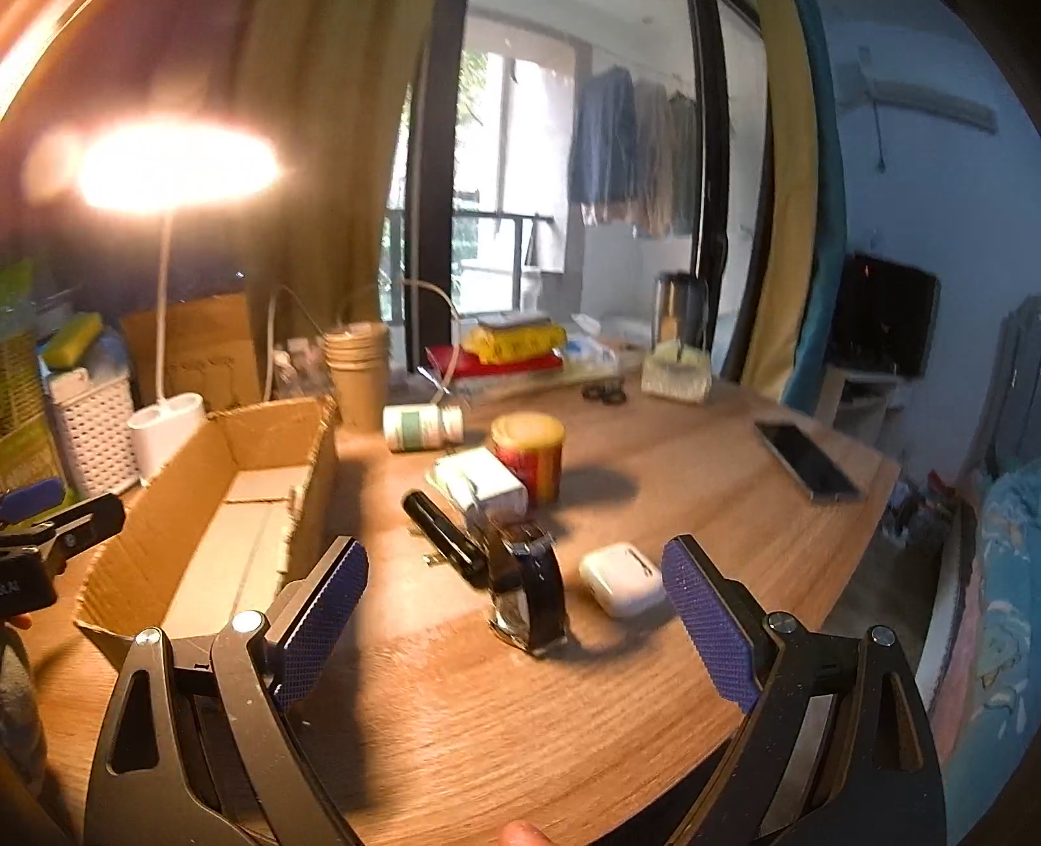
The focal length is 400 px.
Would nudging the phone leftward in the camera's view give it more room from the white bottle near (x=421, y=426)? no
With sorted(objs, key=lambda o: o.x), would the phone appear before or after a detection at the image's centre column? after
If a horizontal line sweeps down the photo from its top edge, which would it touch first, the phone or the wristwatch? the phone
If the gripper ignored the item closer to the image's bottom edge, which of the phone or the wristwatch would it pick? the phone
